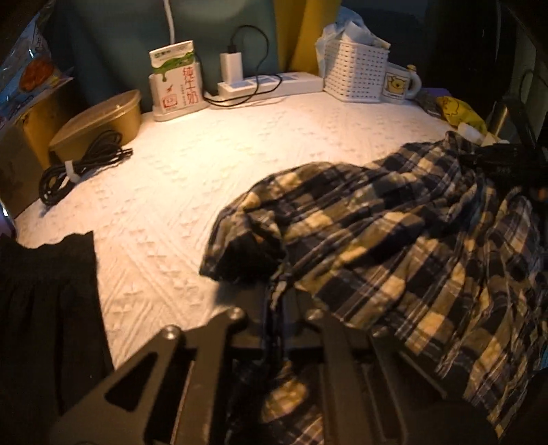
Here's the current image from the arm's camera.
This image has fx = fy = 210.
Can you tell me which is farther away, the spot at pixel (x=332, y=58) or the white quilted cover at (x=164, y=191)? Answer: I think the spot at pixel (x=332, y=58).
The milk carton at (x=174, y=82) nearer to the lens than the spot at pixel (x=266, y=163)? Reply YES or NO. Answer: NO.
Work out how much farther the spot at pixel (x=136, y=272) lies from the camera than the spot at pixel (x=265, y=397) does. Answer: Around 5.6 cm, I think.
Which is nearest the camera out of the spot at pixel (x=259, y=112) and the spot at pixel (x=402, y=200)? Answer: The spot at pixel (x=402, y=200), it seems.
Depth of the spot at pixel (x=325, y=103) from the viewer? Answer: Close to 31.7 cm.
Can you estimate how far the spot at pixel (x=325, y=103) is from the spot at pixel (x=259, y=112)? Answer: Just about 12.4 cm.
